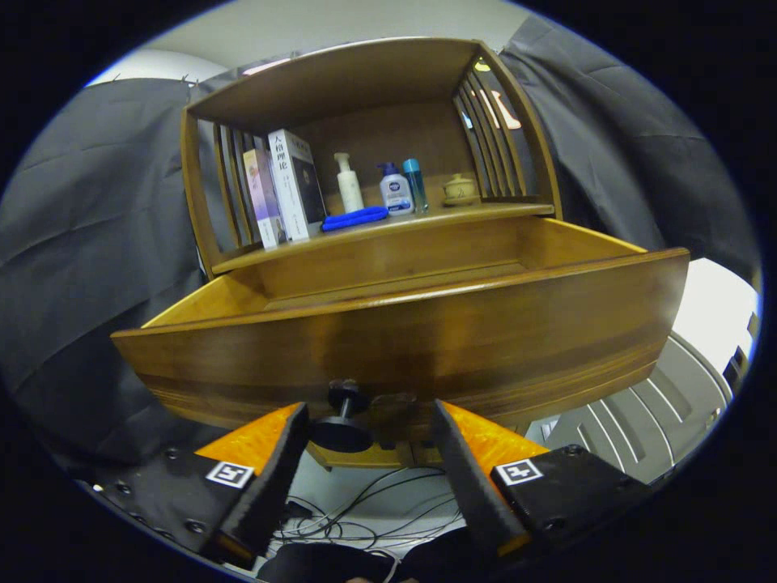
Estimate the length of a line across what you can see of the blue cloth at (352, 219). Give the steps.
True size ≈ 13.5 cm
Edges: (321, 226), (388, 211)
Size in pixels = √((388 − 321)² + (226 − 211)²) = 69 px
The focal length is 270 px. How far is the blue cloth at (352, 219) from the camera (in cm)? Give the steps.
Depth = focal length × true size ÷ size in pixels = 270 × 13.5 ÷ 69 = 52.8 cm
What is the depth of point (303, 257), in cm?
45.0
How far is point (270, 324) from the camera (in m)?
0.146
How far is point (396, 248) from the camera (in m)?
0.431
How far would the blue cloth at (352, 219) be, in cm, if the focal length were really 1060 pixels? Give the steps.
Depth = focal length × true size ÷ size in pixels = 1060 × 13.5 ÷ 69 = 207.4 cm
